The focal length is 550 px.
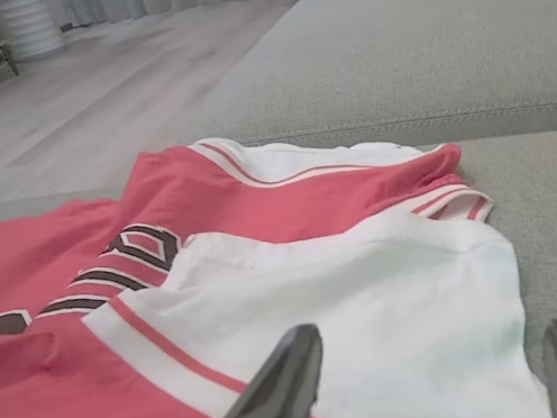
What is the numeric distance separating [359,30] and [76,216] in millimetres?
438

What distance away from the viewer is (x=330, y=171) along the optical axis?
30.1 centimetres

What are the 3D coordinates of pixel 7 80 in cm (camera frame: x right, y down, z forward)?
(-118.4, -55.8, 297.4)

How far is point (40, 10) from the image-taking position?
3291mm

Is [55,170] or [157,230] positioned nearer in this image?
[157,230]

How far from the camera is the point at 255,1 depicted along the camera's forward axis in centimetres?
350.4

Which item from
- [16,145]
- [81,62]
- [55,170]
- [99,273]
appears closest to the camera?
[99,273]

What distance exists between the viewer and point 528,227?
0.224m

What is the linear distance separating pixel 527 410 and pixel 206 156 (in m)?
0.231

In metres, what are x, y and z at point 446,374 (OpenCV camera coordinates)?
(0.048, 0.048, 0.153)

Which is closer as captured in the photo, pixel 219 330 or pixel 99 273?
pixel 219 330

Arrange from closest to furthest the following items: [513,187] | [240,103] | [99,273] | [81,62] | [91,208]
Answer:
[99,273] → [513,187] → [91,208] → [240,103] → [81,62]

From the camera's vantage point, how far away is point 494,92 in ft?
1.605

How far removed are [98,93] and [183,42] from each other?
68.4 centimetres

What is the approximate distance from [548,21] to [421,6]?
187 mm

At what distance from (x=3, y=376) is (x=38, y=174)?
5.271 feet

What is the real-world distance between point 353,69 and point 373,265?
41.5cm

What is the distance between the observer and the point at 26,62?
328.2 centimetres

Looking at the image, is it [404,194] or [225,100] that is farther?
[225,100]

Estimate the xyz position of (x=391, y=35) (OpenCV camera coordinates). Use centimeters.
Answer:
(12.3, -18.8, 62.3)

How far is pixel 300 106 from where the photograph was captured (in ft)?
1.839

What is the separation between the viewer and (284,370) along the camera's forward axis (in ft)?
0.304

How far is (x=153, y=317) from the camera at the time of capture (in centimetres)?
19.6
